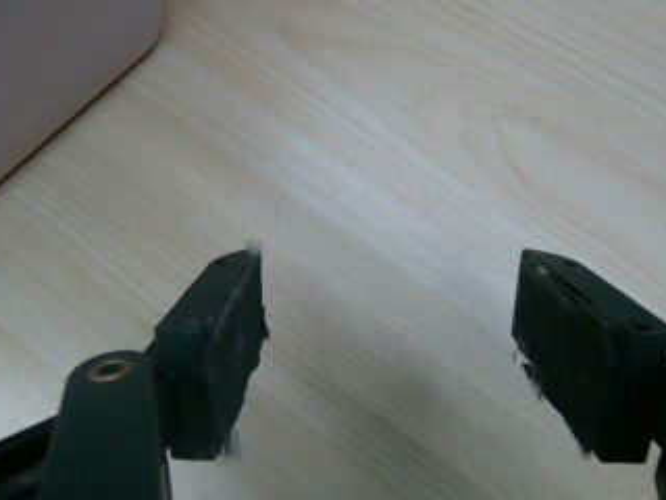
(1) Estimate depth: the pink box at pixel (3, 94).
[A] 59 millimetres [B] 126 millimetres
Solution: [B]
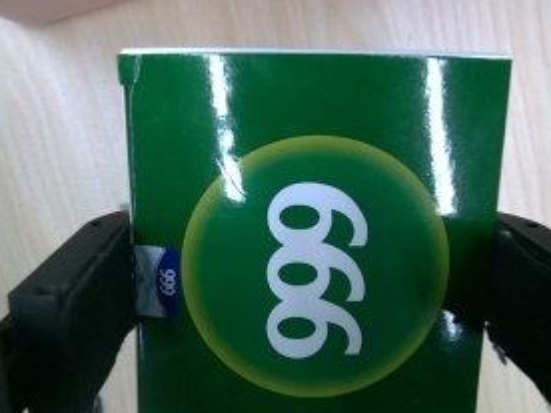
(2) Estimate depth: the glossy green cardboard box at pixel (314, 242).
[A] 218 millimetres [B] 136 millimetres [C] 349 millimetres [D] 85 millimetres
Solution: [D]
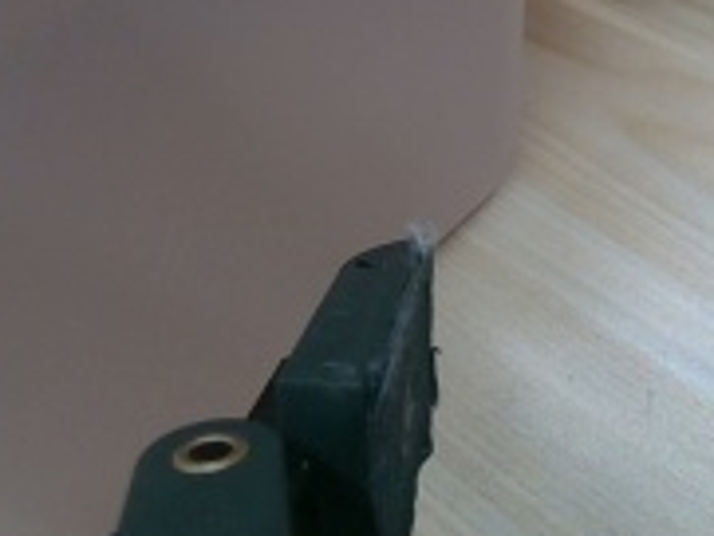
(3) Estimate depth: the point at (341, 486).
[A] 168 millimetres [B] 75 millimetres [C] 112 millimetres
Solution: [B]
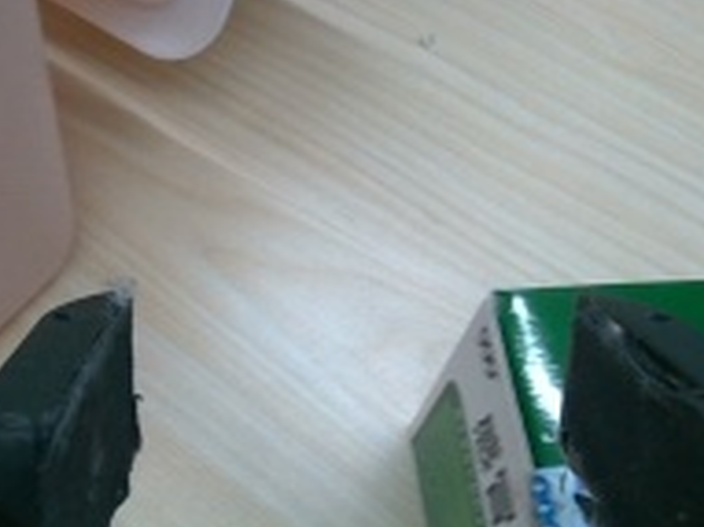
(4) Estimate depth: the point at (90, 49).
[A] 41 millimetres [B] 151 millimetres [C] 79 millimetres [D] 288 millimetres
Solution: [D]
